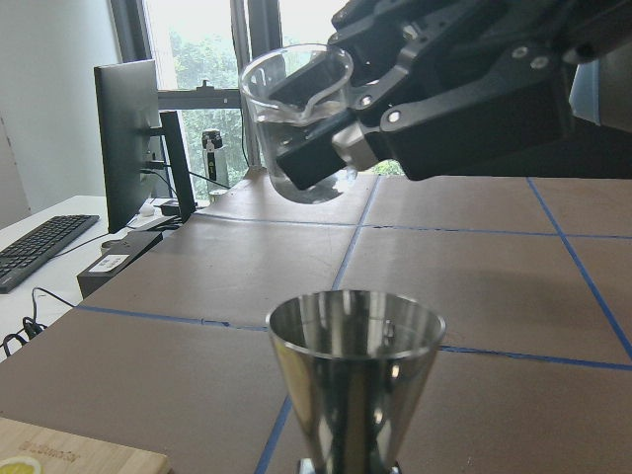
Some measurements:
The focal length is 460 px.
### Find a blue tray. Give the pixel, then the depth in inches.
can't see any blue tray

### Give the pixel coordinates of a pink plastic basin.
not in the image

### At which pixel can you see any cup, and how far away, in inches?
297,129, 7.7 inches

